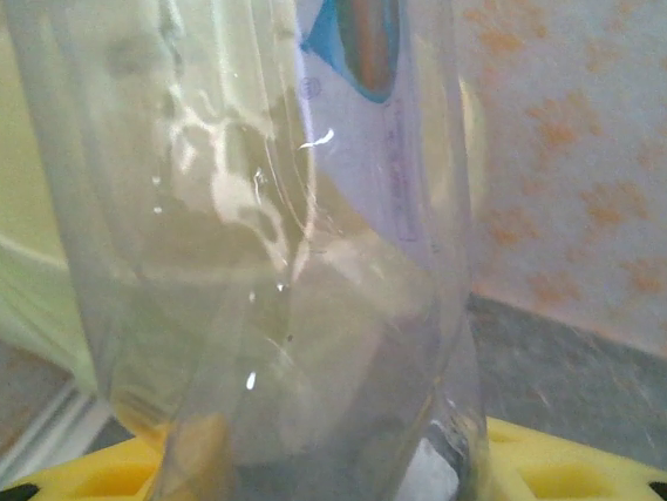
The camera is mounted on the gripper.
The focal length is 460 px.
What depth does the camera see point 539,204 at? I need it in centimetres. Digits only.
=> 43.6
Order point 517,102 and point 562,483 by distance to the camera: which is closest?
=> point 562,483
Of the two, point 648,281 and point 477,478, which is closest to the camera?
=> point 477,478
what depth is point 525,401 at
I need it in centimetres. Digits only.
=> 45.0
